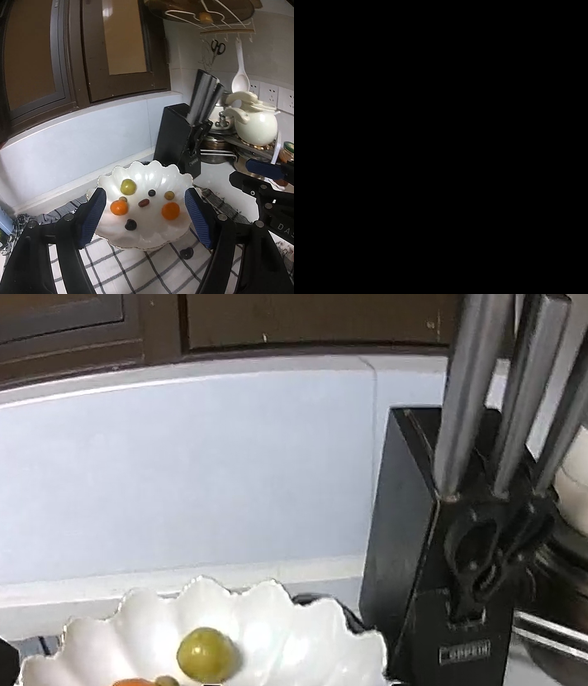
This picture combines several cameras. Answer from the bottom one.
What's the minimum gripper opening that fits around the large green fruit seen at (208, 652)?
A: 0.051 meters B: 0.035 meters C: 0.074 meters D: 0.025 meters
A

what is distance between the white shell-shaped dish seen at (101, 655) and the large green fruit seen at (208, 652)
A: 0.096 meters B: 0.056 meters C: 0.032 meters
A

